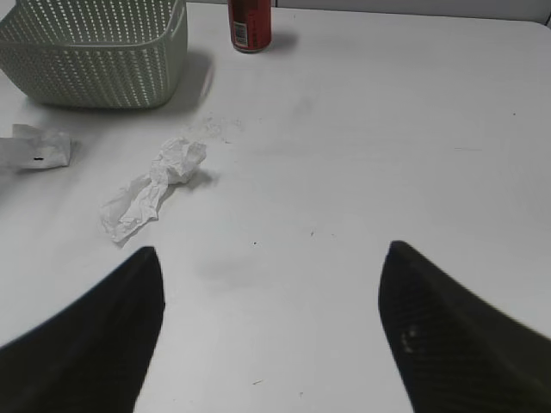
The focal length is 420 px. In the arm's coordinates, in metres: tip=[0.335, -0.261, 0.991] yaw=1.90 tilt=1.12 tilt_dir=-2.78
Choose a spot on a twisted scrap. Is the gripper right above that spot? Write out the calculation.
Twisted scrap: pixel (151, 188)
Spot straight below the gripper: below the image
Error right in the image ~ -0.127 m
Error up in the image ~ 0.210 m
Image right, in the arm's axes = (cos(yaw), sin(yaw)) = (cos(1.90), sin(1.90)) = (-0.323, 0.946)
Image up, in the arm's axes = (-sin(yaw), cos(yaw)) = (-0.946, -0.323)
Move = error right * image right + error up * image up = -0.127 * (-0.323, 0.946) + 0.210 * (-0.946, -0.323) = (-0.158, -0.188) m
New position = tip + move = (0.335, -0.261) + (-0.158, -0.188) = (0.177, -0.449) m
Distance to move = sqrt((-0.158)**2 + (-0.188)**2) = 0.246 m
Lined up (within 0.02 m)? 0.246 >= 0.02, so no
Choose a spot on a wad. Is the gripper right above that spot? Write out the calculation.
Wad: pixel (35, 145)
Spot straight below the gripper: below the image
Error right in the image ~ -0.252 m
Error up in the image ~ 0.266 m
Image right, in the arm's axes = (cos(yaw), sin(yaw)) = (cos(1.90), sin(1.90)) = (-0.323, 0.946)
Image up, in the arm's axes = (-sin(yaw), cos(yaw)) = (-0.946, -0.323)
Move = error right * image right + error up * image up = -0.252 * (-0.323, 0.946) + 0.266 * (-0.946, -0.323) = (-0.170, -0.324) m
New position = tip + move = (0.335, -0.261) + (-0.170, -0.324) = (0.165, -0.585) m
Distance to move = sqrt((-0.170)**2 + (-0.324)**2) = 0.366 m
Lined up (within 0.02 m)? 0.366 >= 0.02, so no
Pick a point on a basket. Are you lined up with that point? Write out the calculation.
Basket: pixel (95, 61)
Spot straight below the gripper: below the image
Error right in the image ~ -0.177 m
Error up in the image ~ 0.312 m
Image right, in the arm's axes = (cos(yaw), sin(yaw)) = (cos(1.90), sin(1.90)) = (-0.323, 0.946)
Image up, in the arm's axes = (-sin(yaw), cos(yaw)) = (-0.946, -0.323)
Move = error right * image right + error up * image up = -0.177 * (-0.323, 0.946) + 0.312 * (-0.946, -0.323) = (-0.238, -0.268) m
New position = tip + move = (0.335, -0.261) + (-0.238, -0.268) = (0.097, -0.529) m
Distance to move = sqrt((-0.238)**2 + (-0.268)**2) = 0.358 m
Lined up (within 0.02 m)? 0.358 >= 0.02, so no
